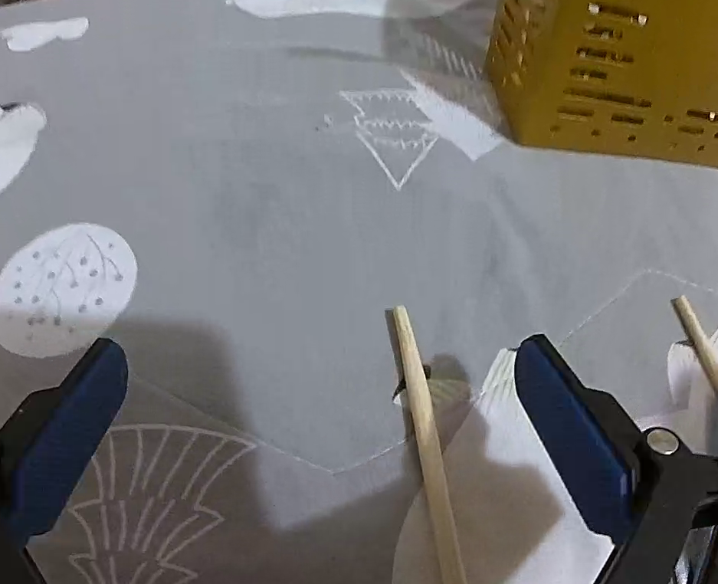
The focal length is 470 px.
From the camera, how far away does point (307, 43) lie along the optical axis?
232 millimetres

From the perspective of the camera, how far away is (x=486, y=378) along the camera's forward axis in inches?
5.62

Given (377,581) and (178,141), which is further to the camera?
(178,141)

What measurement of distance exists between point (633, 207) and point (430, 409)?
133 mm

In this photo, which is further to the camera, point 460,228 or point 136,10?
point 136,10

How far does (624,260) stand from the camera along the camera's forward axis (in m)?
0.17

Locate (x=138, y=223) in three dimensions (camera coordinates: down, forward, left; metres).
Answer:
(-0.024, 0.163, 0.082)

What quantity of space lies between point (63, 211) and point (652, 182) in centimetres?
26.6

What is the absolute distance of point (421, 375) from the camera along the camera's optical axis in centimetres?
14.0

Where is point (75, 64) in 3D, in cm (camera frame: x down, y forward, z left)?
(-12.8, 21.8, 16.7)

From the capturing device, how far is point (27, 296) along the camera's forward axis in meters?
0.14

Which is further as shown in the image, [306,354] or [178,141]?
[178,141]

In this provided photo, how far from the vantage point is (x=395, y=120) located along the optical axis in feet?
0.66

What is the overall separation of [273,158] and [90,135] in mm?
92

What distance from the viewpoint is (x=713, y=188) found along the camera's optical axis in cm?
19.8

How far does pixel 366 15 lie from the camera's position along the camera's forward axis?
0.25 metres

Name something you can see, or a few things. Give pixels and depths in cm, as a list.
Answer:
- loose chopstick (437,502): 12.2 cm
- yellow slotted utensil holder (638,30): 14.9 cm

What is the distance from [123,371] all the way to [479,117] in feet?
0.61
